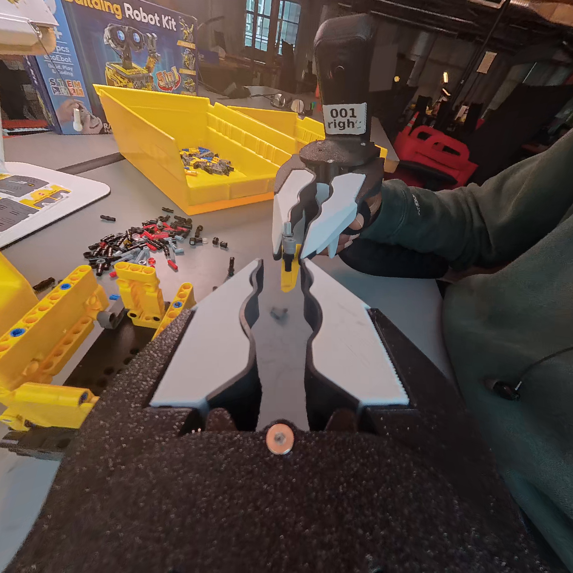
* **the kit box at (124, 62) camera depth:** 48.4 cm
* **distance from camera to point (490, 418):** 18.6 cm
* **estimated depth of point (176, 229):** 31.9 cm
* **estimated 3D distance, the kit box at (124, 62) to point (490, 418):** 79.3 cm
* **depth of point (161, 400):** 6.3 cm
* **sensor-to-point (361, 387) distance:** 6.7 cm
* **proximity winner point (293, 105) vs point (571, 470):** Point (571, 470)
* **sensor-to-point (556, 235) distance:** 21.3 cm
